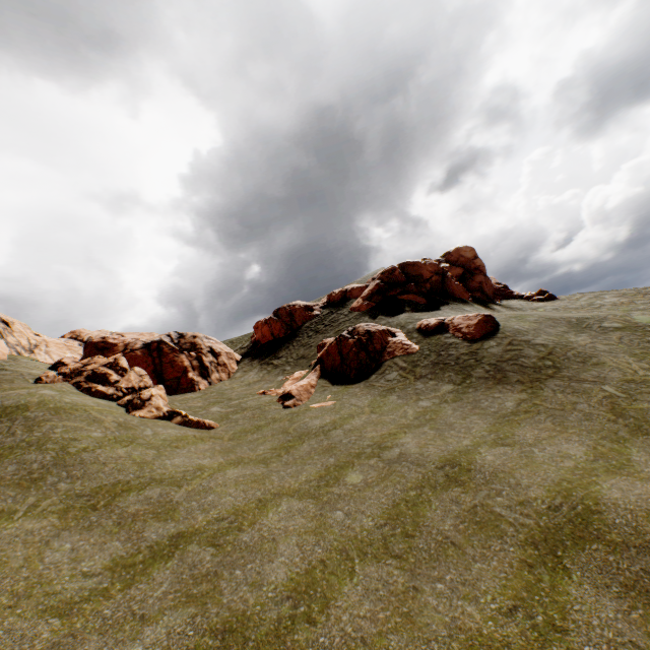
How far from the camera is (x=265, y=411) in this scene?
18.7 metres

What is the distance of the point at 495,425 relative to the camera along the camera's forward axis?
12867 mm

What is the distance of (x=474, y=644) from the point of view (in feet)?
18.4

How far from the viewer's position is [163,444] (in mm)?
13898

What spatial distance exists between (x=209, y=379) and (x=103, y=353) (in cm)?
874

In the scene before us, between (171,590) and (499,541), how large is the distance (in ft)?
24.4

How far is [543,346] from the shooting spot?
57.3ft

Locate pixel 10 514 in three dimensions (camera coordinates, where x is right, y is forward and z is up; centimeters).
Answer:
(-870, 900, -525)

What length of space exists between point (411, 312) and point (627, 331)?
1344 cm

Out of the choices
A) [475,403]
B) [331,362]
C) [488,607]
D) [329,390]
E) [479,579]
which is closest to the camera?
[488,607]

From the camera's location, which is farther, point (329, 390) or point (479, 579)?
point (329, 390)

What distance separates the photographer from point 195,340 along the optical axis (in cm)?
2945

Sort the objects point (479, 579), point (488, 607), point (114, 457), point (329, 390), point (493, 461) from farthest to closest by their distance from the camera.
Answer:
point (329, 390), point (114, 457), point (493, 461), point (479, 579), point (488, 607)

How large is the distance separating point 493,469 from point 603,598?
3794 mm

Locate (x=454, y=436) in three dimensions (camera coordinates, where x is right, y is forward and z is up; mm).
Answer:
(4977, 12492, -4275)

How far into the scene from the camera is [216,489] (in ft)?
35.1

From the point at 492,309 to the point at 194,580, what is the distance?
31512 mm

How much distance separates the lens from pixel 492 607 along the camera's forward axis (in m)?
6.14

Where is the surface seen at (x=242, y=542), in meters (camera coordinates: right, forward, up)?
(-2.11, 8.30, -5.56)

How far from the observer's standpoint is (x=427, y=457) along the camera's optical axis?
11.1 m

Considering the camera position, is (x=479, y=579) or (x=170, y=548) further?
(x=170, y=548)

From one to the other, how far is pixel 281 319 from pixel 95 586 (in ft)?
93.1

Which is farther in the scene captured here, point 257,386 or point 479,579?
point 257,386
